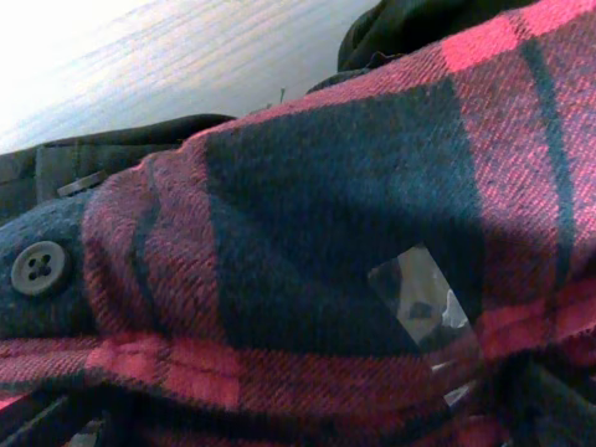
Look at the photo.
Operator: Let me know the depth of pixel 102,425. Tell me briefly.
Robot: Estimated at 7.9 cm.
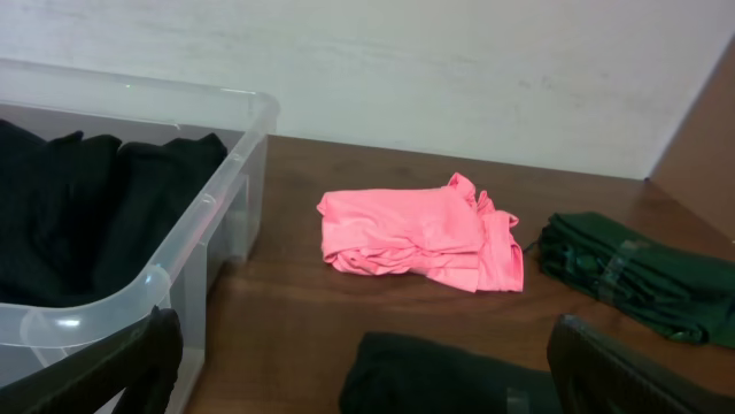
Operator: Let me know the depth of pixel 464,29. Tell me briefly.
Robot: Estimated at 52.9 cm.
